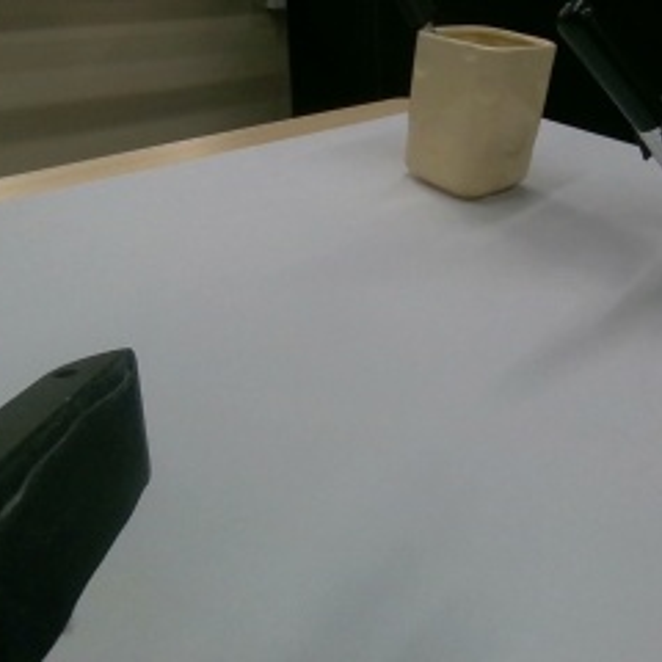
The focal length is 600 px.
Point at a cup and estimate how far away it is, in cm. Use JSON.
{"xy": [481, 67], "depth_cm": 39.9}
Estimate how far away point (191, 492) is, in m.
0.217
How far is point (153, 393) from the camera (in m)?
0.258
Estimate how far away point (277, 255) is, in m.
0.366
